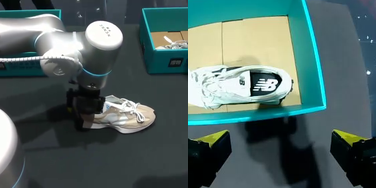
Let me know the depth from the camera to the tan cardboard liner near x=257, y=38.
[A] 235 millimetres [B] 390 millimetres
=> [B] 390 millimetres
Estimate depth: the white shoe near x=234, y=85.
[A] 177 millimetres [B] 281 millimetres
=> [B] 281 millimetres
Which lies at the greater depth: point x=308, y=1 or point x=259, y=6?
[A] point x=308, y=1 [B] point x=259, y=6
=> [A] point x=308, y=1
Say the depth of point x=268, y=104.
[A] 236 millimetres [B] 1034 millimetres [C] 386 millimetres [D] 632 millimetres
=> [C] 386 millimetres
